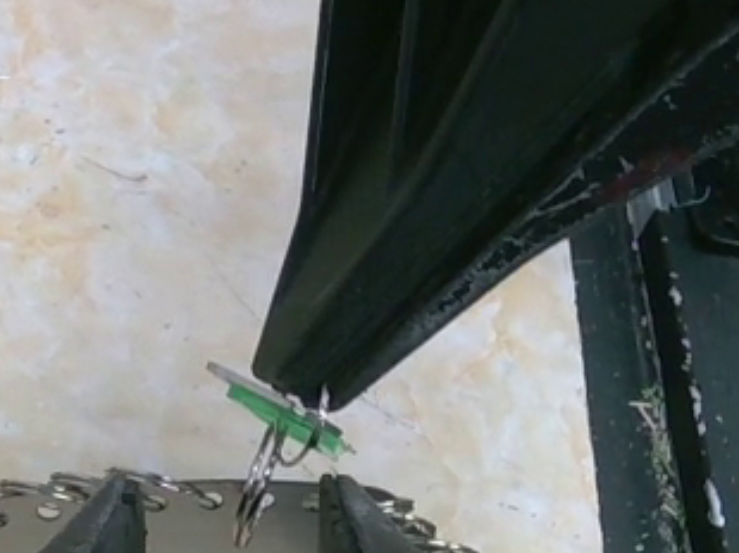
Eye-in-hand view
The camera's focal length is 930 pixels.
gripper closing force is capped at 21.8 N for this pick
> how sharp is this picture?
it's a bit soft and blurry, with not much fine detail.
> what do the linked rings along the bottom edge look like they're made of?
they look like shiny metal.
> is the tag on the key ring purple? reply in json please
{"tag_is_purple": false, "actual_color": "green"}
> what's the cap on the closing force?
21.8 N
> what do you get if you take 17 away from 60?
you get 43.
> Is the spot at (84, 516) in front of the green-tagged key near (289, 420), as seen from the camera? Return a boolean.
True
